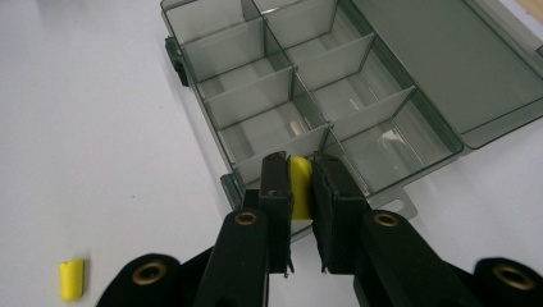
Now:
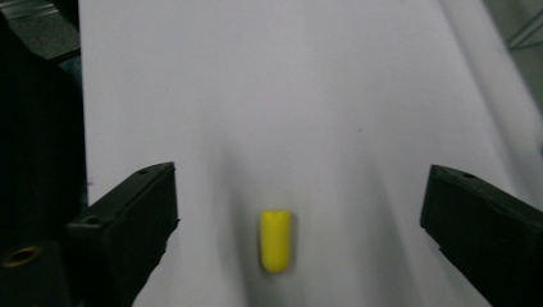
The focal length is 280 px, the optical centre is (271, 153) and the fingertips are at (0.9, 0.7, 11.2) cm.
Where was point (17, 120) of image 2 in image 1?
out of view
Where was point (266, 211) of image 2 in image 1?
[63, 262]
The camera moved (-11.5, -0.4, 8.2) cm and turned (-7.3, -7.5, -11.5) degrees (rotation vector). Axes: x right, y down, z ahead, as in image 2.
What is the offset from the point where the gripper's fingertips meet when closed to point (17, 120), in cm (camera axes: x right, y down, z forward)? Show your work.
Match in image 1: out of view, so can't triangulate
Depth by eye ≈ 17.7 cm
Right of the camera = (x − centre x) × depth / focal length = (17 − 271) × 17.7 / 280 = -16.1 cm
Down from the camera = (y − centre y) × depth / focal length = (120 − 153) × 17.7 / 280 = -2.1 cm
Offset = (right, down, depth) − fingertips = (-16.1, -2.1, 17.7) − (0.9, 0.7, 11.2) = (-17.0, -2.8, 6.5) cm
Between the fingers? no
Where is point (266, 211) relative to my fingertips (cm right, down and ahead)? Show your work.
Match in image 1: (63, 262)
Lens distortion: small
With the camera's turn undone = (63, 262) rotated by (7.3, 7.5, 11.5) degrees = (108, 181)
Shift in x = 108 − 266 = -158 px
Pixels from centre = 108 − 271 = -163 px
Depth = (focal length × move right − pixels from centre × move ahead) / shift = (280 × (-11.5) − (-163) × 8.2) / (-158) = (-3220 − (-1336.6)) / (-158) = -1883.4 / (-158) = 11.9 cm
Right of the camera = (x − centre x) × depth / focal length = (266 − 271) × 11.9 / 280 = -0.2 cm
Down from the camera = (y − centre y) × depth / focal length = (211 − 153) × 11.9 / 280 = 2.5 cm
Offset = (right, down, depth) − fingertips = (-0.2, 2.5, 11.9) − (0.9, 0.7, 11.2) = (-1.1, 1.8, 0.7) cm
Between the fingers? no
